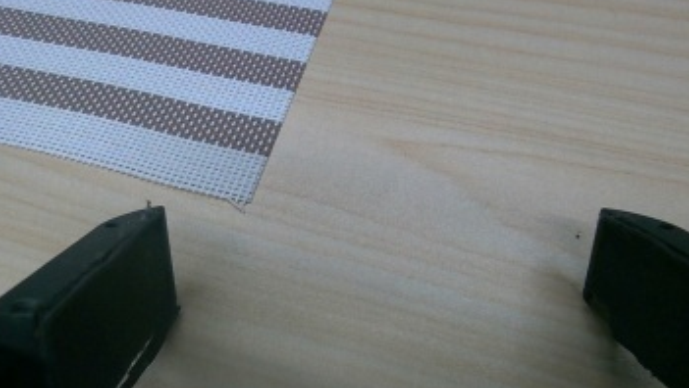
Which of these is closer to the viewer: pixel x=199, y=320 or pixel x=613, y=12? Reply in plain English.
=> It's pixel x=199, y=320.
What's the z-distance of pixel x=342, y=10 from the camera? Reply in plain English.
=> Maybe 140 millimetres.
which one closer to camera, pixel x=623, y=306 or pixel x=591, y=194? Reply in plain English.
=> Pixel x=623, y=306 is nearer.
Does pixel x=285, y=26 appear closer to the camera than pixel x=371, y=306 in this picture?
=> No.
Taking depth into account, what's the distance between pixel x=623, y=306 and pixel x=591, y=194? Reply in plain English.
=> approx 40 millimetres
